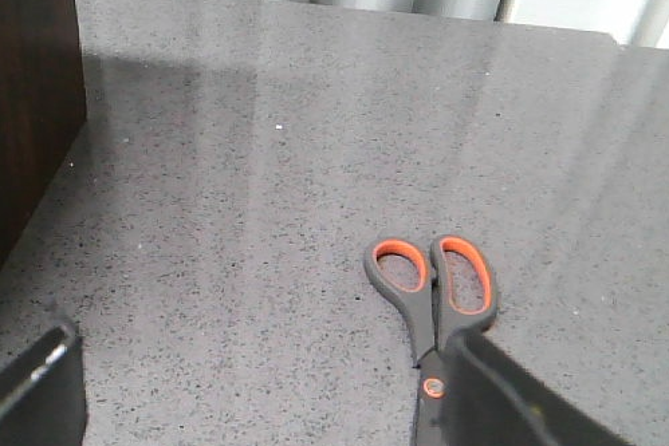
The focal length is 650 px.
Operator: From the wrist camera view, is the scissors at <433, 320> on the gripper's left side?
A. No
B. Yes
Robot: A
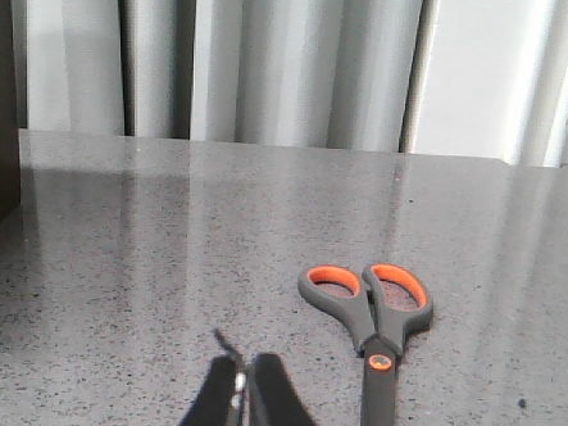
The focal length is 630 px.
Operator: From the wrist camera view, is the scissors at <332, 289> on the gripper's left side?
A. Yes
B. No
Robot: B
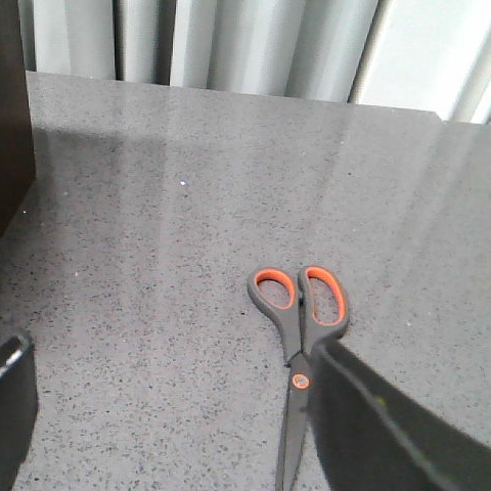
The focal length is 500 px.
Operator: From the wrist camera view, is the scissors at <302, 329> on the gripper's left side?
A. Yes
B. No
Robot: B
